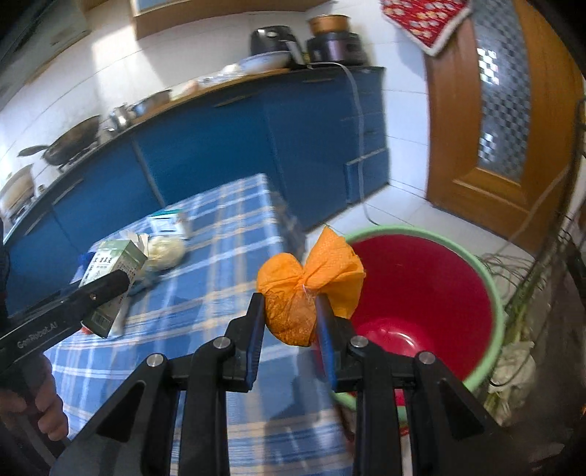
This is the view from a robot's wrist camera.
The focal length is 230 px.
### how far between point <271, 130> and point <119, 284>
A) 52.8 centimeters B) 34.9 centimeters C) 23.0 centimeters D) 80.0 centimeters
D

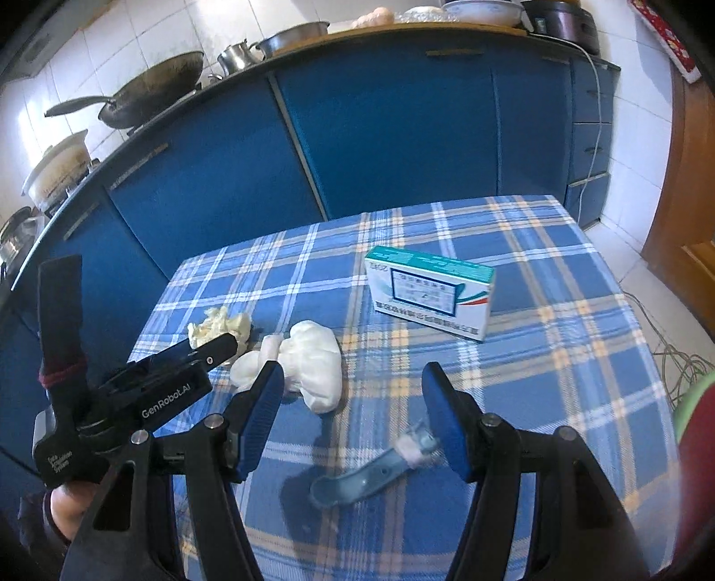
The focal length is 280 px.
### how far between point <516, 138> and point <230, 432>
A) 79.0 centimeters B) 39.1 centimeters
A

